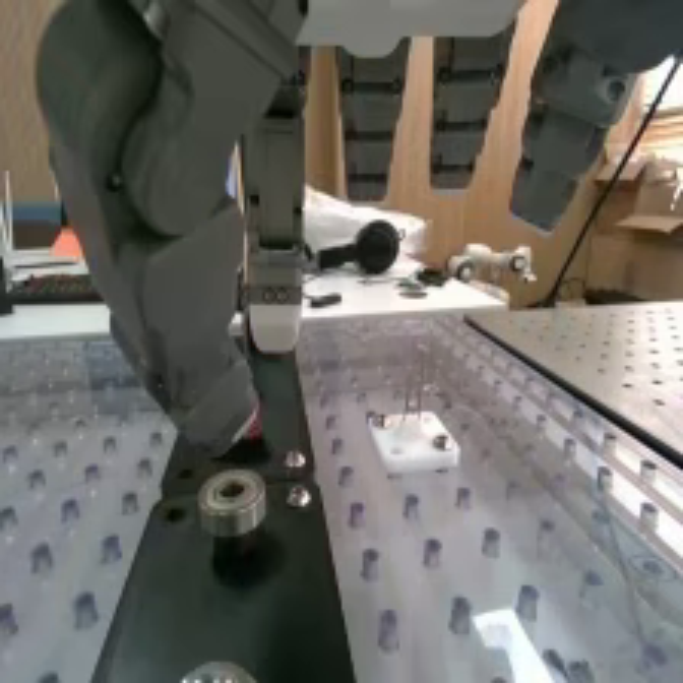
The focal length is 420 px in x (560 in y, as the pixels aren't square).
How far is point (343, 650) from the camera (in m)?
0.115
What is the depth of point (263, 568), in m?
0.139
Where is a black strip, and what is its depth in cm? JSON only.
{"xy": [300, 586], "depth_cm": 13.3}
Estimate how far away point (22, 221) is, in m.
2.097
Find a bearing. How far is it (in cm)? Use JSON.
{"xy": [233, 501], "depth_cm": 14.2}
